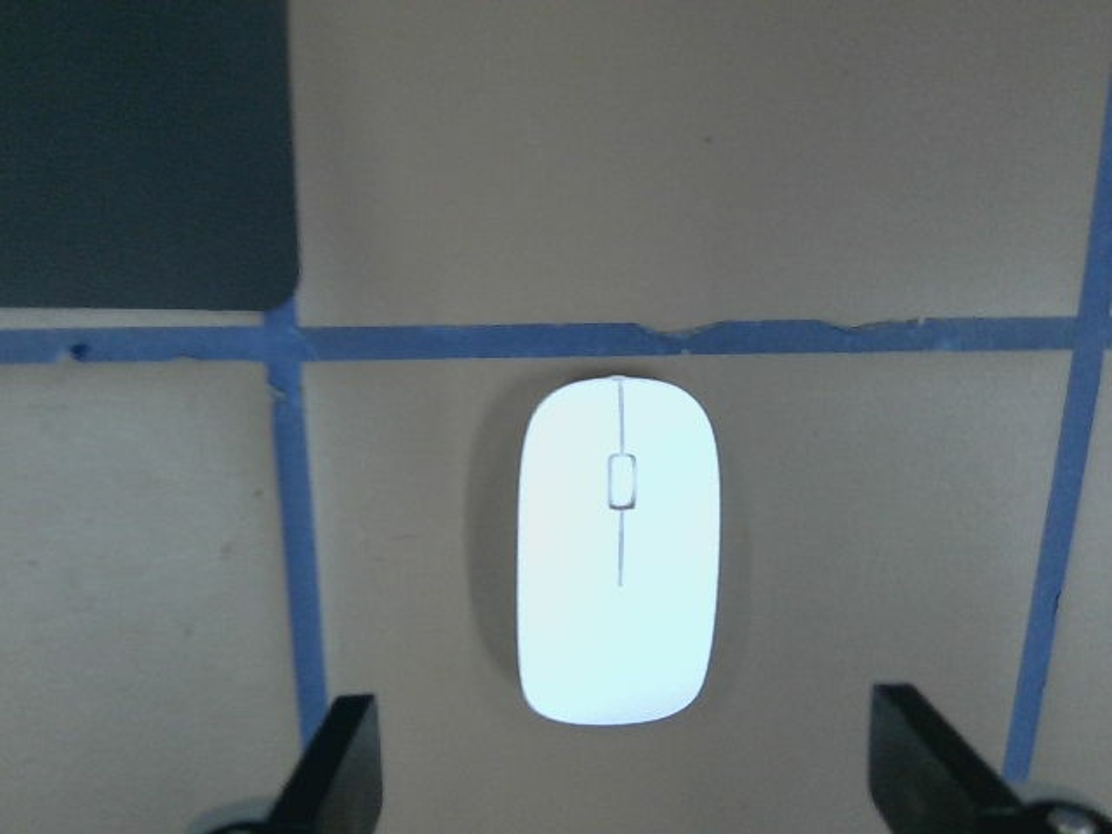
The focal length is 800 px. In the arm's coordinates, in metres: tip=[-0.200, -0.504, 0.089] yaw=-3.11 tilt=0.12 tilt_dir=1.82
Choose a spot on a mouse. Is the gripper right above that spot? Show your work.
Mouse: at (619, 575)
Going straight down, the gripper lands at: (596, 575)
Gap right in the picture: about 0.006 m
Gap up in the picture: about -0.001 m
Picture right, in the arm's axes = (cos(yaw), sin(yaw)) = (cos(-3.11), sin(-3.11)) = (-1.000, -0.032)
Picture up, in the arm's axes = (-sin(yaw), cos(yaw)) = (0.032, -1.000)
Move = gap right * picture right + gap up * picture up = 0.006 * (-1.000, -0.032) + (-0.001) * (0.032, -1.000) = (-0.006, 0.001) m
Target = tip + move = (-0.200, -0.504) + (-0.006, 0.001) = (-0.206, -0.503) m
Length of the move = sqrt((-0.006)^2 + 0.001^2) = 0.006 m
Lined up (within 0.02 m)? 0.006 < 0.02, so yes
